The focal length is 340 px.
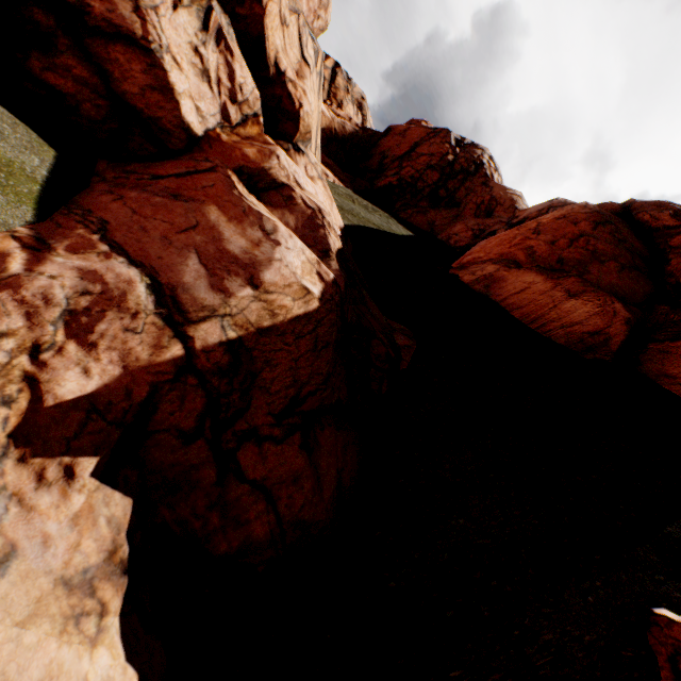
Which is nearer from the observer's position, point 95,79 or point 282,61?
point 95,79

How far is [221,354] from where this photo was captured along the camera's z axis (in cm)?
584

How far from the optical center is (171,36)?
8.05m

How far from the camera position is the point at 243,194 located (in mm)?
8148

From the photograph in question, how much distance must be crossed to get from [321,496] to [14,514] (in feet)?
14.2

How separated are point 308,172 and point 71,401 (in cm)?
1207

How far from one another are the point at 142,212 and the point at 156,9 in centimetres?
519

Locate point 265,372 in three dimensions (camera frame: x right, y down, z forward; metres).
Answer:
(-1.40, 0.61, 6.35)

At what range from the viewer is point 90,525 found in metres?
4.03

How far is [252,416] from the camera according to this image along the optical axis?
20.2 ft

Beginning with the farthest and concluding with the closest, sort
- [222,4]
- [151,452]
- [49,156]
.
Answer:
[222,4], [49,156], [151,452]

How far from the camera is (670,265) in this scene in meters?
13.4

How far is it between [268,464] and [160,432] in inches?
73.8

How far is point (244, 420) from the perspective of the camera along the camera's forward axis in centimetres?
603

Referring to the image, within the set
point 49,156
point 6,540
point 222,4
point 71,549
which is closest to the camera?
point 6,540

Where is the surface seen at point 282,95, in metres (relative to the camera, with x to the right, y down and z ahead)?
(-2.01, -8.51, 11.81)

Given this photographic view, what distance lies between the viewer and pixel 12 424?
3.92 m

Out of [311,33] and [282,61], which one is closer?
[282,61]

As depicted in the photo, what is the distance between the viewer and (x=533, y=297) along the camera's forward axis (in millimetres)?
13906

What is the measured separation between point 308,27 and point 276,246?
13.7 meters

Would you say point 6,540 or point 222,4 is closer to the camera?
point 6,540

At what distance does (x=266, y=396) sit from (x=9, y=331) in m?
3.66

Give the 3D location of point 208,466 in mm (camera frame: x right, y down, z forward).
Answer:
(-2099, 1998, 5395)
